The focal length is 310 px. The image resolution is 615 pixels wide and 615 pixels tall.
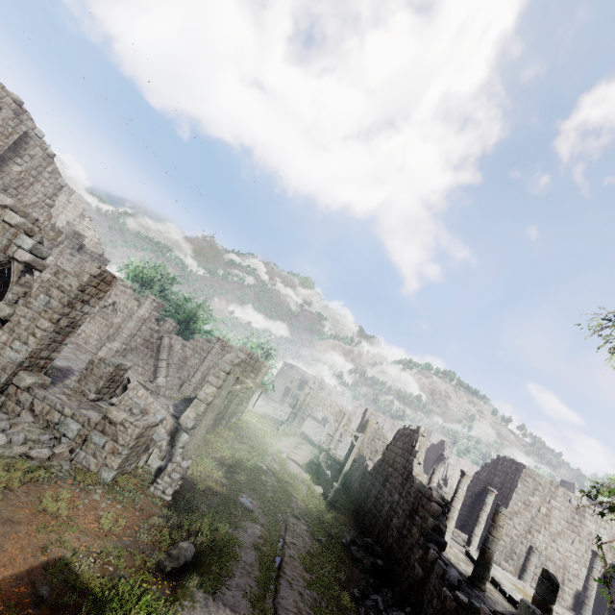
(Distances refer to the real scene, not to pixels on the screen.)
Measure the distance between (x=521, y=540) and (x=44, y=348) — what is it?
1197 inches

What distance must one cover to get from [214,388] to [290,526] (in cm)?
761

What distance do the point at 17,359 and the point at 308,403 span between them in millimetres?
35688

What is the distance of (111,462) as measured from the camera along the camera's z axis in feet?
30.8

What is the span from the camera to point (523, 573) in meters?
18.7

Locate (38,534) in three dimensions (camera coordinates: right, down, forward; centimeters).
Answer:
(-567, 480, 649)

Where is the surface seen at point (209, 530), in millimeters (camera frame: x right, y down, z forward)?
(-3050, 6919, 9523)

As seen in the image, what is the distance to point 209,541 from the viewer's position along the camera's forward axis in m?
9.18

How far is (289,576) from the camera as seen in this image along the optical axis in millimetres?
9820

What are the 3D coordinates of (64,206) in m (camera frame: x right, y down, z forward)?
(-26.31, -10.99, 33.34)

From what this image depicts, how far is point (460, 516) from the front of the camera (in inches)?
1043

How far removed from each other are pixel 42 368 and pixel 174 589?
28.6 ft

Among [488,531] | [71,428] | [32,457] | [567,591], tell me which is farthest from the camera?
[567,591]

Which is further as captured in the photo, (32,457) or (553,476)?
(553,476)

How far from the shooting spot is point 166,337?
24578 mm

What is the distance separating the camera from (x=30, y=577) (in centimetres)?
560

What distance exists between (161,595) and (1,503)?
13.3ft

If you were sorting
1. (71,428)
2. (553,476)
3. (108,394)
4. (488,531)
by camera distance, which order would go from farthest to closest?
(553,476) > (108,394) > (488,531) > (71,428)

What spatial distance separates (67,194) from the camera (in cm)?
3441

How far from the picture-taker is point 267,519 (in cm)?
1266

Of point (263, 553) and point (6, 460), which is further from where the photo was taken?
point (263, 553)

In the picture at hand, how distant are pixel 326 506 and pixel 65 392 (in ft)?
48.4

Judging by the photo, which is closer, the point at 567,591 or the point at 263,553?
the point at 263,553
